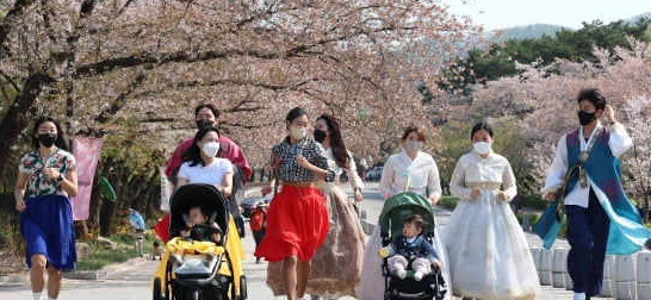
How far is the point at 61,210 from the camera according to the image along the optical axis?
1087 centimetres

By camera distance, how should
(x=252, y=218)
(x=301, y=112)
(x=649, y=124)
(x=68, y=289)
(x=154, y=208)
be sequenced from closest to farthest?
(x=301, y=112) < (x=68, y=289) < (x=252, y=218) < (x=649, y=124) < (x=154, y=208)

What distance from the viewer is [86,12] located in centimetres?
2222

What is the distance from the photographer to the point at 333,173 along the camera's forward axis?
11.3 metres

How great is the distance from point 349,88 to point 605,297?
8922mm

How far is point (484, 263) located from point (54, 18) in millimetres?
13043

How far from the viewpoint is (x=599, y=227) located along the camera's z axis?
37.6 ft

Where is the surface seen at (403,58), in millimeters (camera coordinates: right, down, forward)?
(1591, -1858, 25181)

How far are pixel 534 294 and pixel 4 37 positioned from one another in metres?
12.2

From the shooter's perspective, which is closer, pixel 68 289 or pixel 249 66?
pixel 68 289

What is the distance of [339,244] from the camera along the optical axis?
1260cm

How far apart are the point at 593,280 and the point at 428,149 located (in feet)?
55.6

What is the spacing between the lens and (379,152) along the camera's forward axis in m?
31.3

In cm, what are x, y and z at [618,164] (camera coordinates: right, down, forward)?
(275, 14, 1161)

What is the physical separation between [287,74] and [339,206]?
13.4m

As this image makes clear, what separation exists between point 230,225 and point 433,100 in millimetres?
18247

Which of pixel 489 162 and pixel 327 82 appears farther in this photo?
pixel 327 82

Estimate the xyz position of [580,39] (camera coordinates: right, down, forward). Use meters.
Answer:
(16.08, -6.97, 78.06)

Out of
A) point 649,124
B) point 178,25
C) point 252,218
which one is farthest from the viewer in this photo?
point 649,124

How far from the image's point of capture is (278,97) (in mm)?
28160

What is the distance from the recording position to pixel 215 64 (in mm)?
26540

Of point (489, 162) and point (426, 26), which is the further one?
point (426, 26)

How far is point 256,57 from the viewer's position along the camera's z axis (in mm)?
23442
